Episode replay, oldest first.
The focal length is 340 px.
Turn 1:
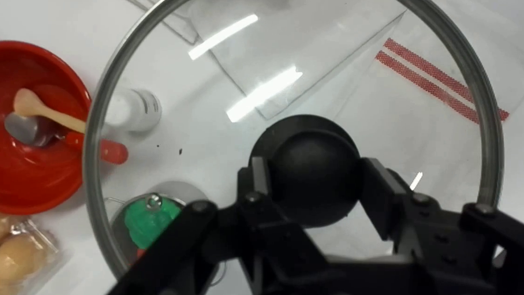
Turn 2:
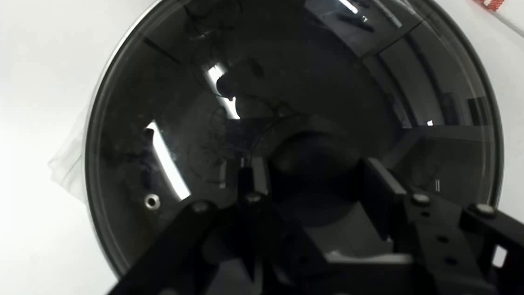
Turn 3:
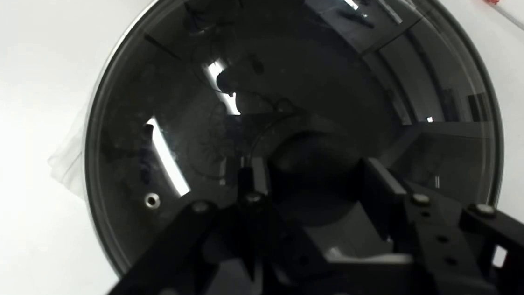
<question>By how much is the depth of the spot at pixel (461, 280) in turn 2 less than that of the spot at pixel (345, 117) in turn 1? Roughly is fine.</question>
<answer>0.27 meters.</answer>
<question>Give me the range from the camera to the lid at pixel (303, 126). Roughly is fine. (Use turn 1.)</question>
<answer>Roughly 0.17 meters.</answer>
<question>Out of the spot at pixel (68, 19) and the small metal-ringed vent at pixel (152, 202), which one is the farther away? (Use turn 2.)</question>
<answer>The spot at pixel (68, 19).</answer>
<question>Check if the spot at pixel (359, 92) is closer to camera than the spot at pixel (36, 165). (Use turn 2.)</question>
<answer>Yes.</answer>
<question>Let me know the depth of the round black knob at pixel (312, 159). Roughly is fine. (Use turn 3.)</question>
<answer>Roughly 0.16 meters.</answer>
